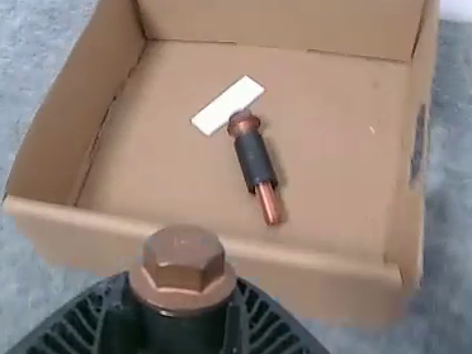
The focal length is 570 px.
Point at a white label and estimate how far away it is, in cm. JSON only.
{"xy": [226, 104], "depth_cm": 36.6}
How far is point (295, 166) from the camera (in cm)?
33.8
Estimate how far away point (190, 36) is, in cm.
39.4
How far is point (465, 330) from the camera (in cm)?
28.0
